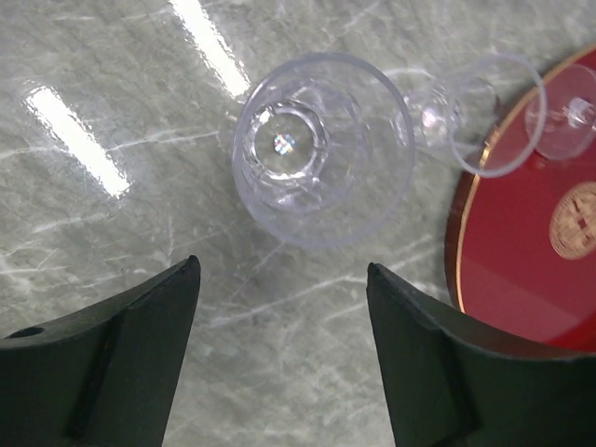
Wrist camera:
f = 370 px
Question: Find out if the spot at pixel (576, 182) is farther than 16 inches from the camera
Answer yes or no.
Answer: No

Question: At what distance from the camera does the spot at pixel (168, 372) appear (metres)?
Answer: 0.116 metres

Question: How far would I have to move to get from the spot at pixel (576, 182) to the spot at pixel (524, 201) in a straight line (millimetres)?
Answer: 56 millimetres

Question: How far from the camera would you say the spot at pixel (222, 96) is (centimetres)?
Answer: 22.2 centimetres

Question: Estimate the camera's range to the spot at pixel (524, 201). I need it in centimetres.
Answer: 30.3 centimetres

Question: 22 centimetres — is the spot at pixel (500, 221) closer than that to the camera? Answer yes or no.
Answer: No

